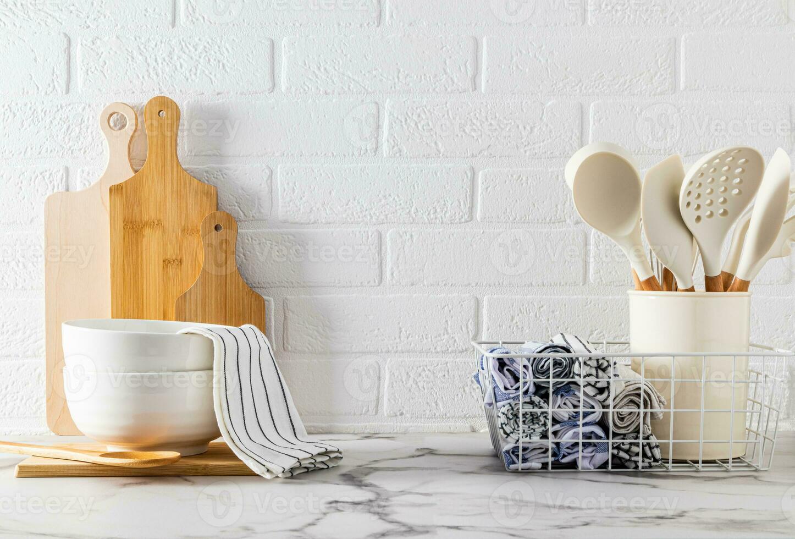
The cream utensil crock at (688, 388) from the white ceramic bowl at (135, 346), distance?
55.1 cm
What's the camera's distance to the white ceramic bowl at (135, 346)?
97.4 cm
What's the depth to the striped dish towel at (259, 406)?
104.1 cm
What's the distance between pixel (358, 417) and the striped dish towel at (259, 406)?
19.8 cm
